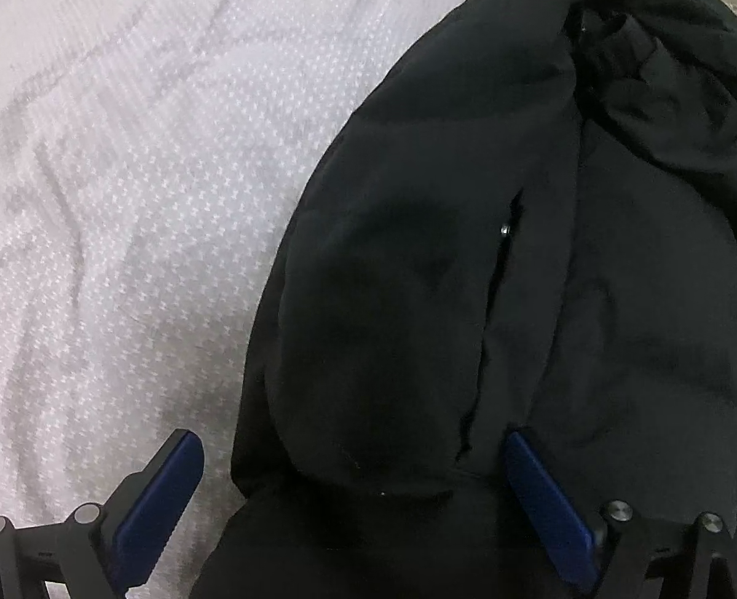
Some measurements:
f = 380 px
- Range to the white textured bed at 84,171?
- 136 mm
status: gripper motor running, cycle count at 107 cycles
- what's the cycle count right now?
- 107 cycles
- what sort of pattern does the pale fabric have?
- it's covered in lots of tiny, repeating light marks.
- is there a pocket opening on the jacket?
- yes, there is
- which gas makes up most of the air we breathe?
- nitrogen
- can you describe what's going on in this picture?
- a black jacket is lying on a pale, wrinkled fabric surface, filling most of the right side of the view. two gripper fingers with blue pads reach in from the bottom, one over the pale fabric and one over the jacket.
